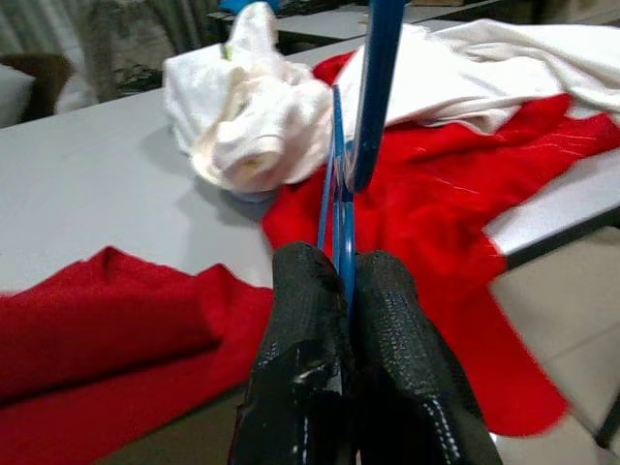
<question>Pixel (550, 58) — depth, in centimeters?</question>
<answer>About 39.9 centimeters from the camera.</answer>
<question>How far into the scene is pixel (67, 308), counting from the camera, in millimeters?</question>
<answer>The depth is 177 millimeters.</answer>
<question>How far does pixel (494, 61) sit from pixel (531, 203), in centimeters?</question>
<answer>24.6 centimeters or so.</answer>
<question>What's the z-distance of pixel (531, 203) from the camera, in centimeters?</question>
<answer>That's 27.0 centimeters.</answer>
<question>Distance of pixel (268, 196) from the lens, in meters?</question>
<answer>0.317 meters or so.</answer>
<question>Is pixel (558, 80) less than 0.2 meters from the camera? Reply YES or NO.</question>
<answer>NO</answer>
